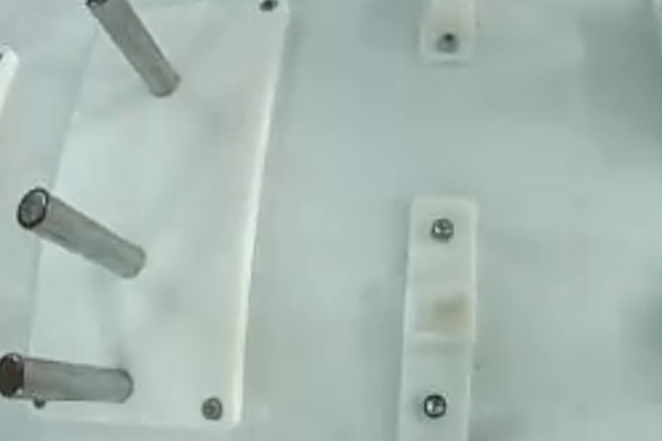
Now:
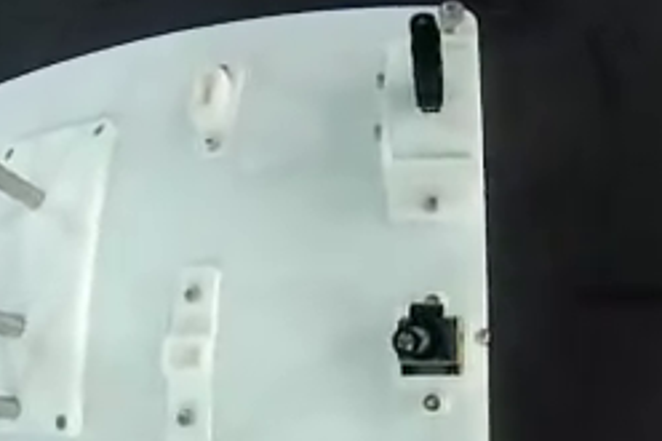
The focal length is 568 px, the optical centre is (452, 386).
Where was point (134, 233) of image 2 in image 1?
[330, 145]
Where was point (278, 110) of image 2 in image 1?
[529, 25]
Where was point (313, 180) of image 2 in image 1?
[589, 114]
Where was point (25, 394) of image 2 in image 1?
[142, 365]
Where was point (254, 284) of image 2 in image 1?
[525, 231]
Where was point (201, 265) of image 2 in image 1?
[448, 196]
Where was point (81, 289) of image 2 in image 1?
[245, 215]
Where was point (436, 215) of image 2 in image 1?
out of view
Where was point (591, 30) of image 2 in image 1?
out of view
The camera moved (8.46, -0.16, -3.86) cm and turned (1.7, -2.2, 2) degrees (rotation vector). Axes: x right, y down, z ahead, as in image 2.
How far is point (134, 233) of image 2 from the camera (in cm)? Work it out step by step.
Same point in image 1: (330, 145)
Lens distortion: too large to triangulate
Depth: about 17.2 cm
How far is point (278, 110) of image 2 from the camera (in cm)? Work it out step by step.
Same point in image 1: (529, 25)
Lens distortion: too large to triangulate
Depth: about 17.6 cm
